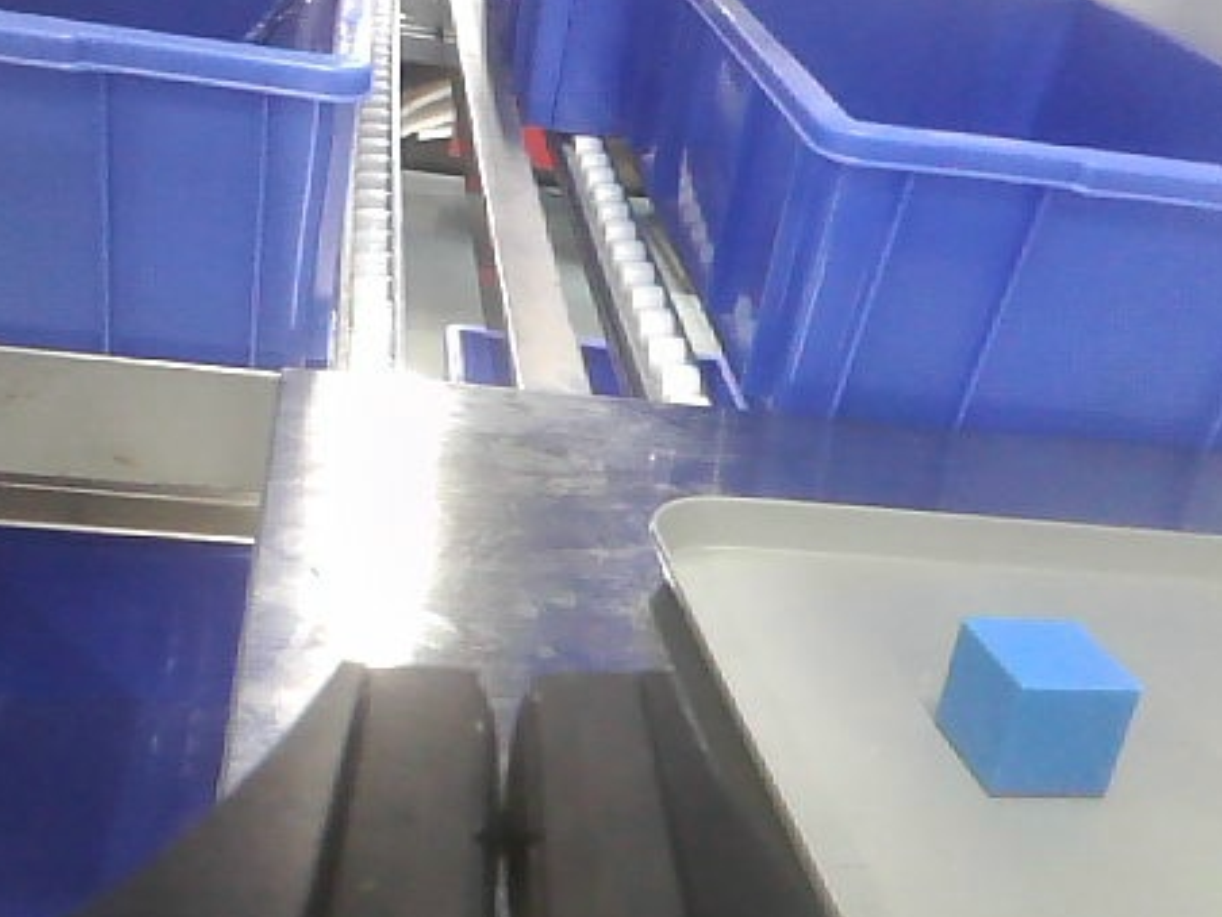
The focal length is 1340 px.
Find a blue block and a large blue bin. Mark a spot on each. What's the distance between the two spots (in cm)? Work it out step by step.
Blue block: pixel (1039, 704), depth ≈ 35.3 cm
Large blue bin: pixel (601, 36), depth ≈ 97.9 cm
Offset across the image ≈ 36.7 cm
Depth offset = 97.9 - 35.3 = 62.6 cm
Distance = sqrt(offset across the image^2 + depth offset^2) = sqrt(36.7^2 + 62.6^2) = 72.6 cm
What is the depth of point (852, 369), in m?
0.63
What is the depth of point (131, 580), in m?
1.35
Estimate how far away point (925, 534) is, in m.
0.49
